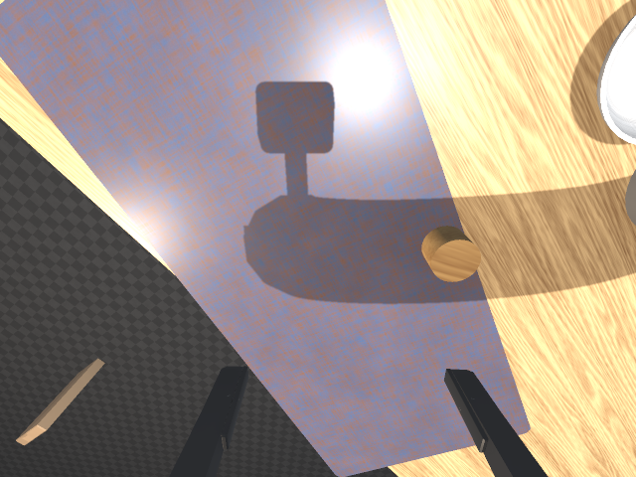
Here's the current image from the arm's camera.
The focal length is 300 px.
lateral correction for the cylinder at (450, 253)	4 inches right
required lateral move for pixel (576, 283)	right
remaining fingertip advance to pixel (576, 283)	6 inches
